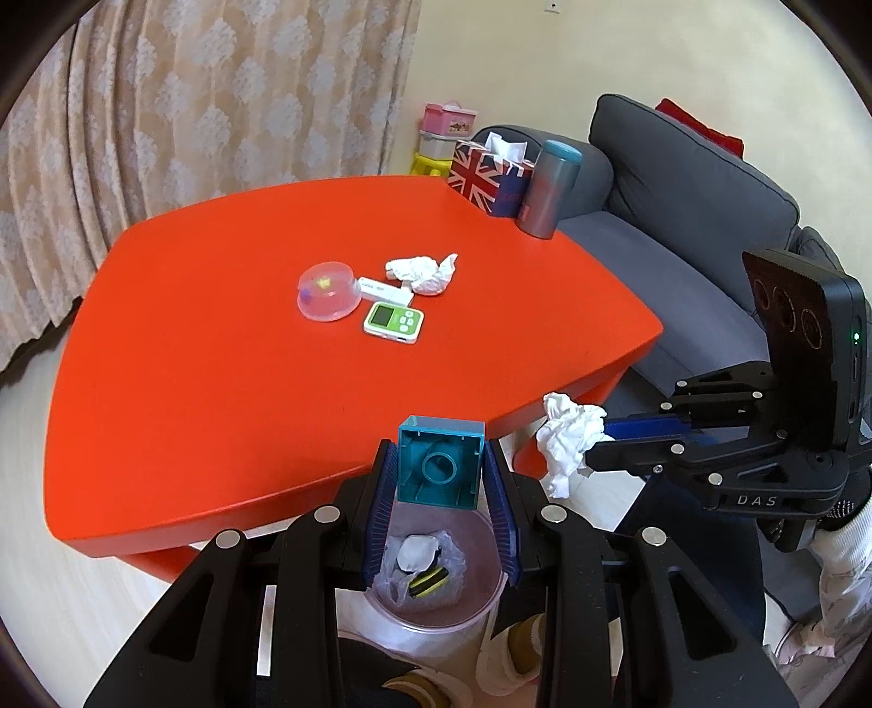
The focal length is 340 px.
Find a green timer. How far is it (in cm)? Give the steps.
Pixel: (388, 321)
Edges: (367, 315), (420, 328)
Apparent span = sqrt((420 - 367)^2 + (328 - 315)^2) = 55 px
Actual span: about 4.8 cm
Depth = focal length * actual span / apparent span = 340 * 4.8 / 55 = 29.7 cm
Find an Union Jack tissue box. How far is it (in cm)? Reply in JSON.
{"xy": [491, 183], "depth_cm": 48.0}
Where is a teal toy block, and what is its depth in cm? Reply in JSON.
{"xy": [440, 451], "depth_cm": 11.8}
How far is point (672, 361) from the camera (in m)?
0.555
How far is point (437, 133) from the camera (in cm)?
128.3
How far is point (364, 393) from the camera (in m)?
0.238
